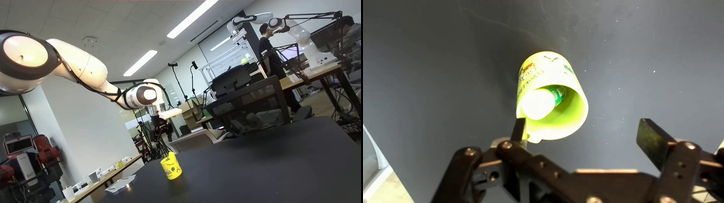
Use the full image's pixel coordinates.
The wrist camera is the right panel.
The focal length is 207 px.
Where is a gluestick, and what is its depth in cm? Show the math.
Position in the image: (539, 104)
Edge pixels: (540, 87), (548, 113)
Span in the image = sqrt((548 - 540)**2 + (113 - 87)**2) = 27 px
Physical span ~ 3.0 cm
Depth = focal length * physical span / span in the image = 207 * 3.0 / 27 = 23.0 cm
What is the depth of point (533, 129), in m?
0.26
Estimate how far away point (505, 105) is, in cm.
35.0
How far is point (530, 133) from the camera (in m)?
0.26
